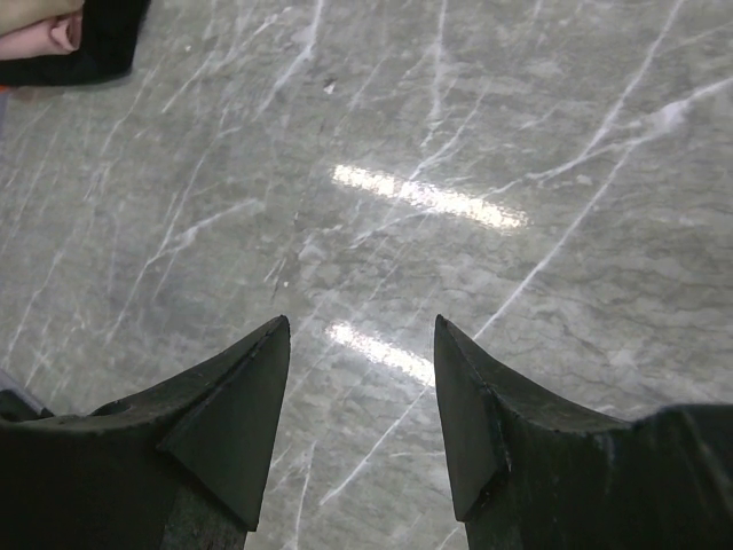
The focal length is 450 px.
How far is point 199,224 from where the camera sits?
0.415m

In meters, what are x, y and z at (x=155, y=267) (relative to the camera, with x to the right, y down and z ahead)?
(-0.217, -0.005, 0.442)

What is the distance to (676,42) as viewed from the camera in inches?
9.79

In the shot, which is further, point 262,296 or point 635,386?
point 262,296

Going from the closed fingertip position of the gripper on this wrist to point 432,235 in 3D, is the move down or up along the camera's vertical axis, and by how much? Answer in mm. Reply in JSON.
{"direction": "up", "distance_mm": 44}

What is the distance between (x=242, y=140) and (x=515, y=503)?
0.387 meters

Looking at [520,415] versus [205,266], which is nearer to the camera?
[520,415]

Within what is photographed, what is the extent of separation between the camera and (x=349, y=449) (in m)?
0.337

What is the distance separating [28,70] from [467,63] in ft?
1.604

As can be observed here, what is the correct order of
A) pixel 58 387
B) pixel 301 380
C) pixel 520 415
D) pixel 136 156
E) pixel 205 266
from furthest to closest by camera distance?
pixel 58 387 > pixel 136 156 > pixel 205 266 > pixel 301 380 > pixel 520 415

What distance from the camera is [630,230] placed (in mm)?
257

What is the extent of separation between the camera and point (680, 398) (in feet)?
0.800

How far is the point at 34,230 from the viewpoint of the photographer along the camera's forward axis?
54.6 centimetres

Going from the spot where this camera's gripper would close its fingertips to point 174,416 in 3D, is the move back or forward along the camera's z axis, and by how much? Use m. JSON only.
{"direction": "back", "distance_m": 0.078}

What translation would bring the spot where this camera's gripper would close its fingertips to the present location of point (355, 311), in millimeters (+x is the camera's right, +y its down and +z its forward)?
(-10, 10, 188)

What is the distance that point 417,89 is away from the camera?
0.319m

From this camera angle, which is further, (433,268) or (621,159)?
(433,268)

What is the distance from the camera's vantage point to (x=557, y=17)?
0.278 meters

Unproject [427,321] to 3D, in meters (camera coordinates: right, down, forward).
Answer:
(0.036, 0.034, 0.312)

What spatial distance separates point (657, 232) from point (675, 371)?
78mm

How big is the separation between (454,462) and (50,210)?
59.6 cm

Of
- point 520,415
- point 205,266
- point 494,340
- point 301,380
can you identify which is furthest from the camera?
point 205,266

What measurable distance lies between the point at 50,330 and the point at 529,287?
0.541 meters

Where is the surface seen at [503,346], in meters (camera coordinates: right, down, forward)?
(0.082, 0.047, 0.288)

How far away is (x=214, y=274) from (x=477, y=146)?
252mm

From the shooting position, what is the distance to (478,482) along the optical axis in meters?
0.082

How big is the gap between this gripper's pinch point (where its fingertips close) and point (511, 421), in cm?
8.4
